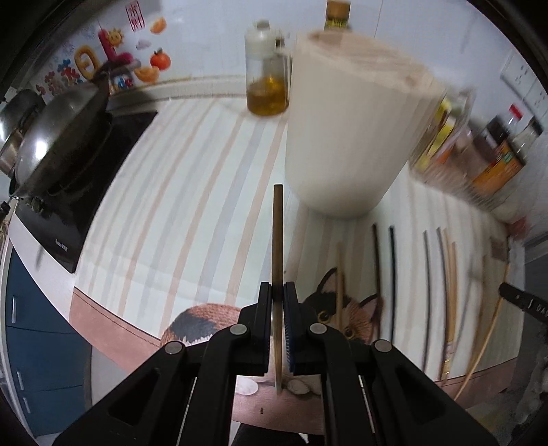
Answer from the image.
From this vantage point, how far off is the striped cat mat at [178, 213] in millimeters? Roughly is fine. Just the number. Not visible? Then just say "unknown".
280
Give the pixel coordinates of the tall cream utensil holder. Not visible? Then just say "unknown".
[353, 137]
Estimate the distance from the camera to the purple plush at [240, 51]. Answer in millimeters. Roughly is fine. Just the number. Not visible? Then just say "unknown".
unknown
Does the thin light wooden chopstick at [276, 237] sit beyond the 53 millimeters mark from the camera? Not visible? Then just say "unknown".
yes
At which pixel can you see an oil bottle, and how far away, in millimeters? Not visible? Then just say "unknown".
[267, 79], 270 millimeters
